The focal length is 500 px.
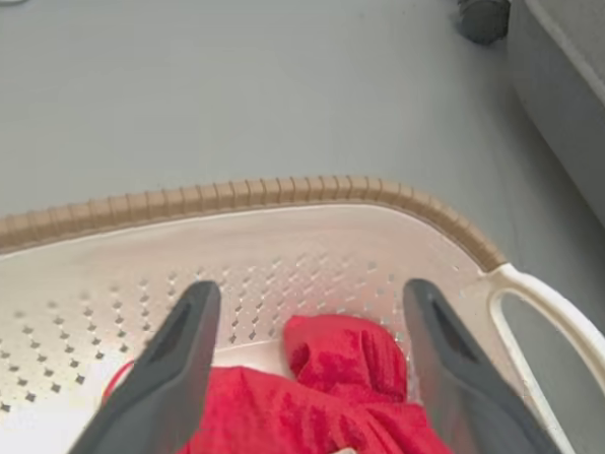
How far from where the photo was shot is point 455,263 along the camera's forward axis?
22.1 centimetres

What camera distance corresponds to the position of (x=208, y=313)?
0.321 ft

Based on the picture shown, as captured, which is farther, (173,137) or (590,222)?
(590,222)

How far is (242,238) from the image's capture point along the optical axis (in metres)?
0.226

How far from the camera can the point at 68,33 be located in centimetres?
44.8

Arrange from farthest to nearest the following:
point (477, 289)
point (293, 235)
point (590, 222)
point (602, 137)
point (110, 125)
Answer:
point (590, 222) → point (110, 125) → point (602, 137) → point (293, 235) → point (477, 289)

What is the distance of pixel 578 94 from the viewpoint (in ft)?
1.240

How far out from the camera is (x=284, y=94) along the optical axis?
1.554 ft

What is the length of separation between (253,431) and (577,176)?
33.9 centimetres

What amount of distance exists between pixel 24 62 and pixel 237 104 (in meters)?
0.174

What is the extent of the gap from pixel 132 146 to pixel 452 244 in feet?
0.930

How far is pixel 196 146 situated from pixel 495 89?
0.348 m

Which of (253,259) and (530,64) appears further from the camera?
(530,64)

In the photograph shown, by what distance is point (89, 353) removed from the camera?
0.251 metres

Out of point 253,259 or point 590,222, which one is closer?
point 253,259

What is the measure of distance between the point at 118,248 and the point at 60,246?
0.070ft

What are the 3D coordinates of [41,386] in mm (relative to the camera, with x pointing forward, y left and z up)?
(251, 132, -81)

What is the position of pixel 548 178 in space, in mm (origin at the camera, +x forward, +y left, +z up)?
(506, -258, 51)

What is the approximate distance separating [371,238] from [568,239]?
0.324 metres

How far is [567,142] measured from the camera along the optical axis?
1.325 ft

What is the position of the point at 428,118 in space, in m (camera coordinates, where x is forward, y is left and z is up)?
(0.507, -0.130, 0.111)

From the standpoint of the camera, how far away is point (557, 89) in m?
0.395

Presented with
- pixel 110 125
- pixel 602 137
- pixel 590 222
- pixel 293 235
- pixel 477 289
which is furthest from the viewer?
pixel 590 222
